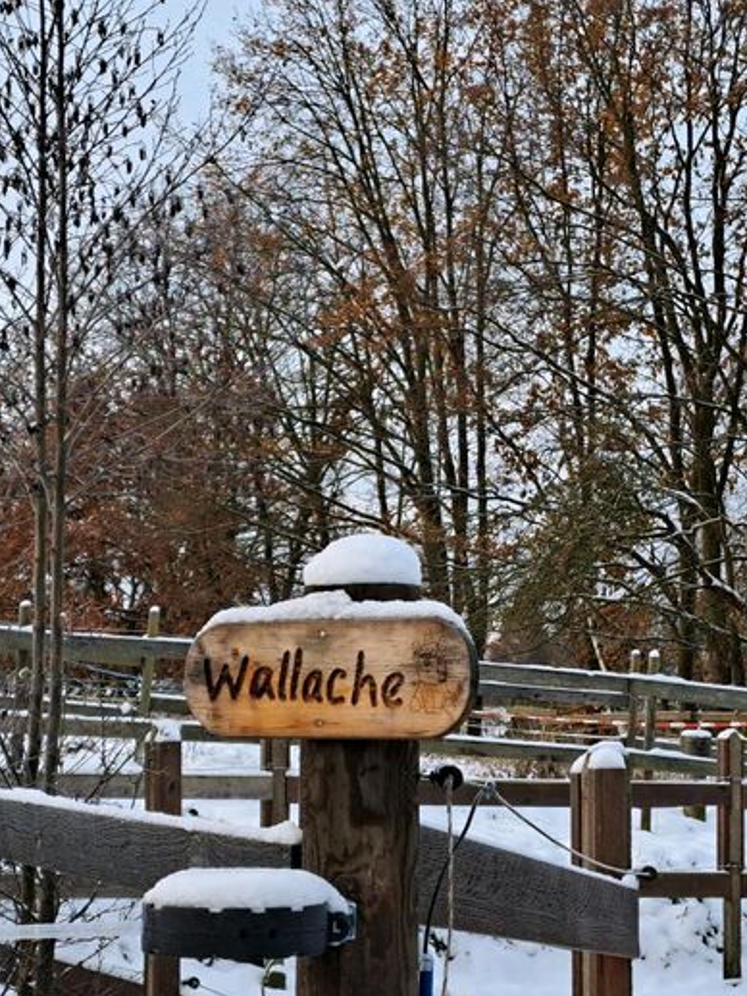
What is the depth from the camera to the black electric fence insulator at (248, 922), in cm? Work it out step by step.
Edge pixels: (141, 916), (356, 916)
Physical size across the line of sight ≈ 30.4 cm
Size in the image = 356 − 141 = 215 px
Focal length ≈ 1670 px
Distance from the camera = focal length × physical size ÷ size in the image = 1670 × 30.4 ÷ 215 = 236.1 cm
